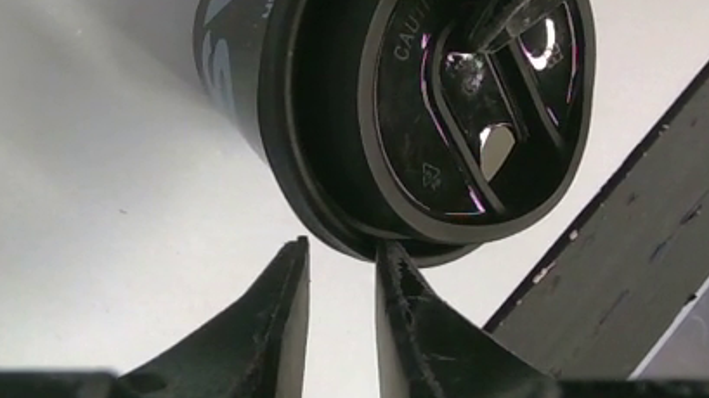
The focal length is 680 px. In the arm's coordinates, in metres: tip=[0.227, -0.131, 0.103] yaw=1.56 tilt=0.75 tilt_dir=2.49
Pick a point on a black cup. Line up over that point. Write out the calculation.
Black cup: at (396, 135)
Spot straight below the gripper: (305, 233)
Error right in the image ~ 0.016 m
Error up in the image ~ 0.025 m
Image right, in the arm's axes = (cos(yaw), sin(yaw)) = (cos(1.56), sin(1.56)) = (0.011, 1.000)
Image up, in the arm's axes = (-sin(yaw), cos(yaw)) = (-1.000, 0.011)
Move = error right * image right + error up * image up = 0.016 * (0.011, 1.000) + 0.025 * (-1.000, 0.011) = (-0.025, 0.016) m
New position = tip + move = (0.227, -0.131) + (-0.025, 0.016) = (0.202, -0.115) m
Distance to move = sqrt((-0.025)**2 + 0.016**2) = 0.030 m
Already lined up (within 0.02 m)? 0.030 >= 0.02, so no
